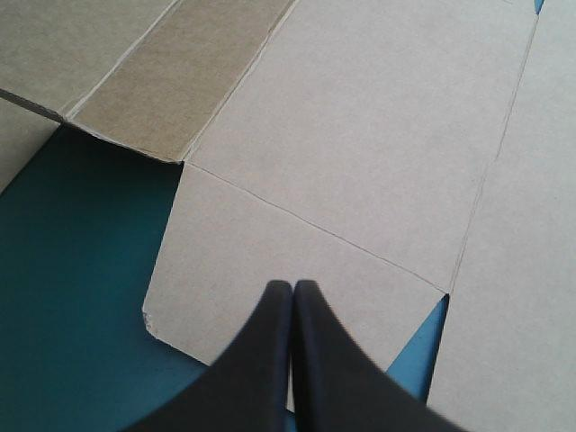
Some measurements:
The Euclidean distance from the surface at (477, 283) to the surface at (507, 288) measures 0.02m.
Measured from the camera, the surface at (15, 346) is 0.24m away.
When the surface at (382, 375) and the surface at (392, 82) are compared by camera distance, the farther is the surface at (392, 82).
